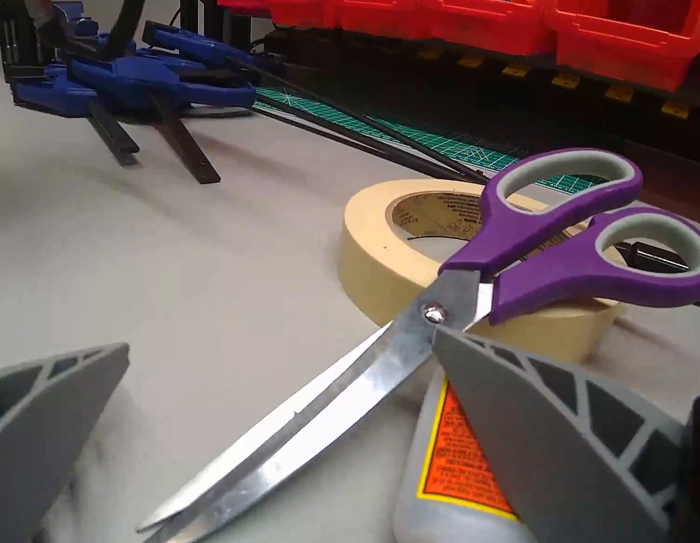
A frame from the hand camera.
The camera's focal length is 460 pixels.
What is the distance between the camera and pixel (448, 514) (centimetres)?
9.0cm
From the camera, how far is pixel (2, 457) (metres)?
0.062m
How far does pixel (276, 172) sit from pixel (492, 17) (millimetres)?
197mm
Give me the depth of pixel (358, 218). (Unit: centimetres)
18.7cm
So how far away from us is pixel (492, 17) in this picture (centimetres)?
31.6cm
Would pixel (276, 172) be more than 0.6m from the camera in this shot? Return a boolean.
false
